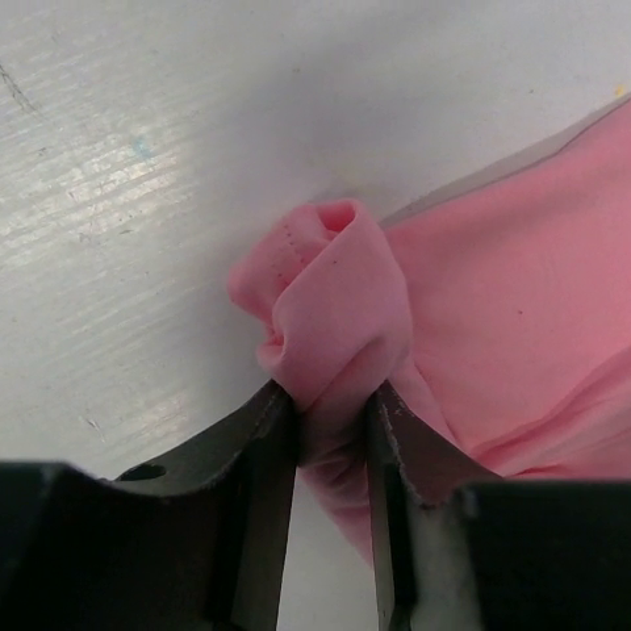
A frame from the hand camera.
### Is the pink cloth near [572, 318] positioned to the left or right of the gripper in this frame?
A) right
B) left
A)

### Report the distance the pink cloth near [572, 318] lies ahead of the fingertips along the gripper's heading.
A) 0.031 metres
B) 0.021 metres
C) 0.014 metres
A)

